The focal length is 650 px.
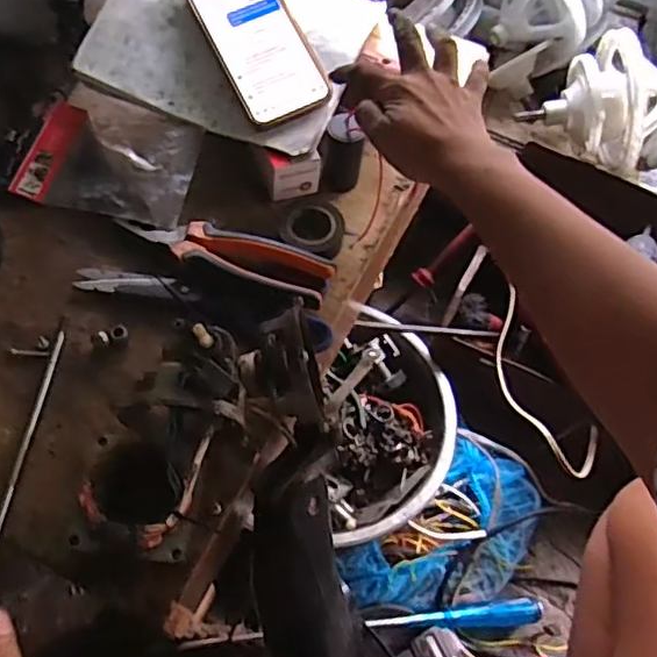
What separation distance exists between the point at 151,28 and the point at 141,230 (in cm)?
19.2

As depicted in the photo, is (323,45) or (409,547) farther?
(409,547)

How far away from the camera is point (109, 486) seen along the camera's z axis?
0.436 meters

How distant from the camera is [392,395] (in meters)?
0.803

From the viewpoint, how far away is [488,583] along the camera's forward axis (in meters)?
0.727

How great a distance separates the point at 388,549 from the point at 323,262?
13.69 inches

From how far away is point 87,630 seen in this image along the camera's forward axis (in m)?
0.667

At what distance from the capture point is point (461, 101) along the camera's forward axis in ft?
1.588

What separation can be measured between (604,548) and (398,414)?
0.895 feet

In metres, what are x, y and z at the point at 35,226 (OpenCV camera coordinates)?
(-0.254, -0.089, 0.547)

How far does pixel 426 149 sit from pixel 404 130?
0.075 ft

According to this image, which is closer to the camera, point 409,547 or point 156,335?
point 156,335

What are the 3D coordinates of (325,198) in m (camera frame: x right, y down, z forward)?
(-0.004, -0.120, 0.591)

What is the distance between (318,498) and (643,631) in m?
0.244

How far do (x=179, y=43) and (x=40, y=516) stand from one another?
414 mm

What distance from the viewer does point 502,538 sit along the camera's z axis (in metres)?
0.734

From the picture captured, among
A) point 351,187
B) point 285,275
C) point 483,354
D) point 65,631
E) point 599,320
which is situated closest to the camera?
point 599,320

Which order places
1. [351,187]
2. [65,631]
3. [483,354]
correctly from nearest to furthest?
[351,187], [65,631], [483,354]

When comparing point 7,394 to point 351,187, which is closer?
point 7,394

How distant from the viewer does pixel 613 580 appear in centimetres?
52.2

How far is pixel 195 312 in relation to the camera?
509mm

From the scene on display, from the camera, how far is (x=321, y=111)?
0.575m

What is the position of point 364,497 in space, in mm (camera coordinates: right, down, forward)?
(39, 187, 741)
